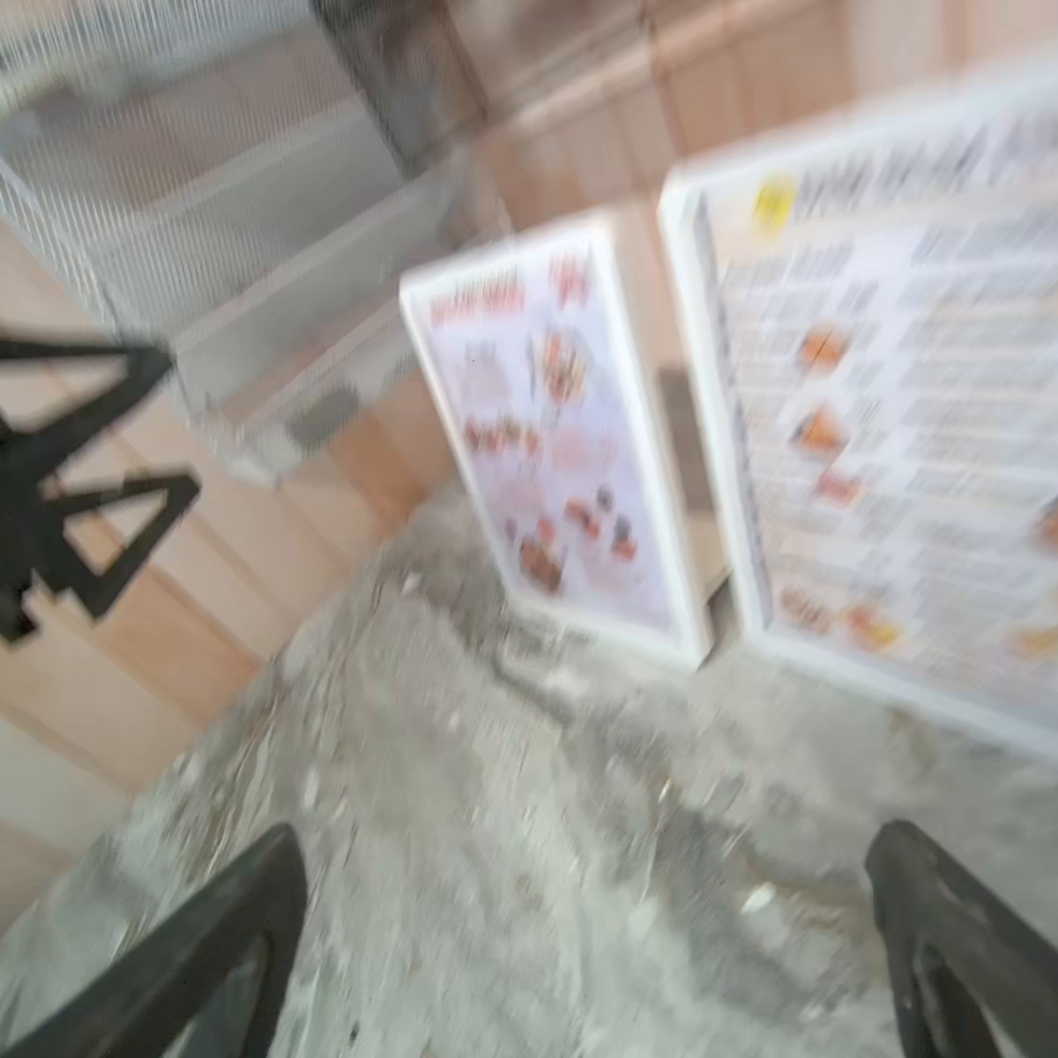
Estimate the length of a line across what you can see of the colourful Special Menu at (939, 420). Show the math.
Actual size ≈ 22.0 cm
Opposite edges: (883, 691), (1011, 77)
Size in pixels = √((1011 − 883)² + (691 − 77)²) = 627 px
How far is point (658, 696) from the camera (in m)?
0.33
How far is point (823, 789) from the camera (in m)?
0.26
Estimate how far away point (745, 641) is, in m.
0.33
